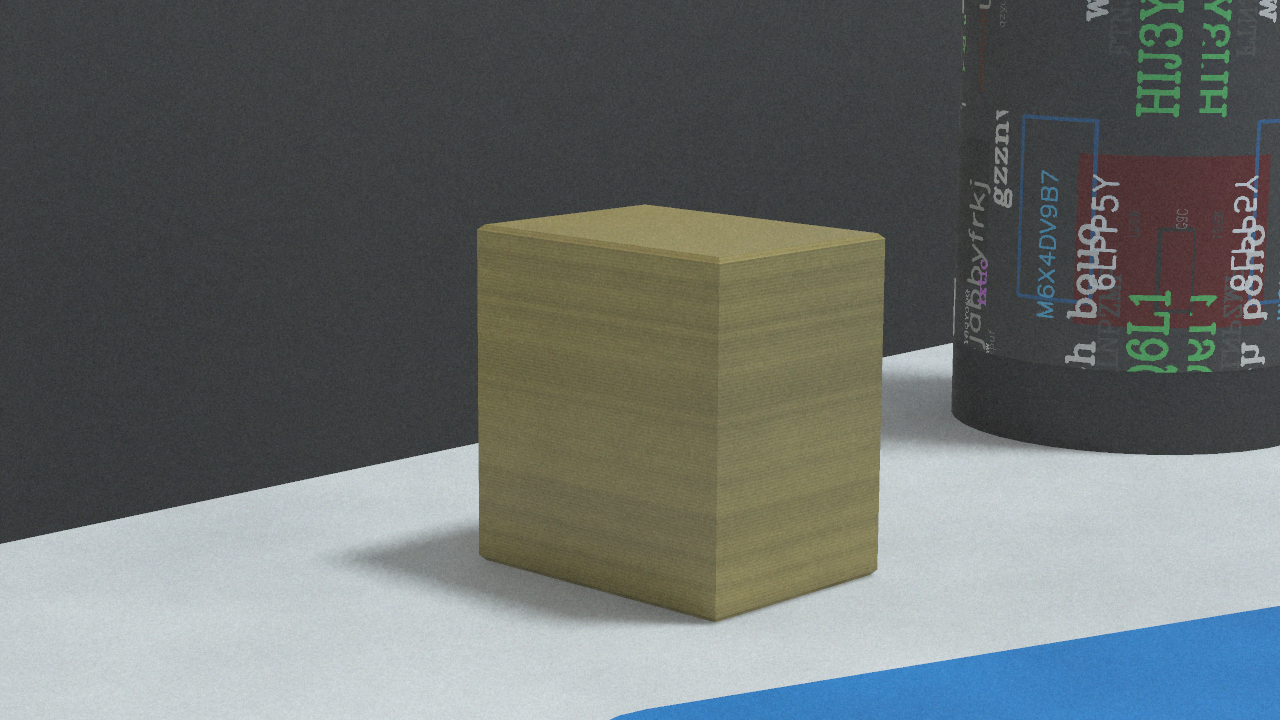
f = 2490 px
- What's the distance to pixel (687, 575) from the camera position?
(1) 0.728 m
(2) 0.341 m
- 2
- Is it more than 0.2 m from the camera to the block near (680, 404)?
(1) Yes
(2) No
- 1
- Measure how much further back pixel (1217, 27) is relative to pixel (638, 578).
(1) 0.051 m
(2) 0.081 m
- 2
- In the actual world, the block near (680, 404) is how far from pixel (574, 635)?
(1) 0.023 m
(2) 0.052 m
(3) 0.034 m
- 3
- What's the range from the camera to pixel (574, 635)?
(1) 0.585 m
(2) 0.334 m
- 2
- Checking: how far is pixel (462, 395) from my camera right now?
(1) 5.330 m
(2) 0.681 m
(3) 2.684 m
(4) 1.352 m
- 2
